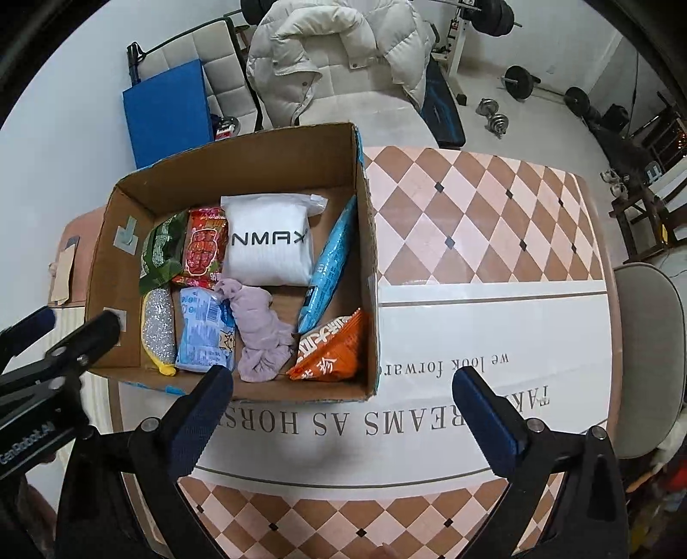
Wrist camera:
The distance between the camera and the spot at pixel <194, 217> comes out to 303 millimeters.
Seen from the camera, the spot at pixel <133, 295> lies at a depth of 294 millimeters.
The z-distance from the camera to the spot at pixel <536, 302> is 289 millimeters.
The depth of the spot at pixel <189, 304> is 263 millimeters.
The range from the camera to the spot at pixel <302, 314> is 241 millimeters.
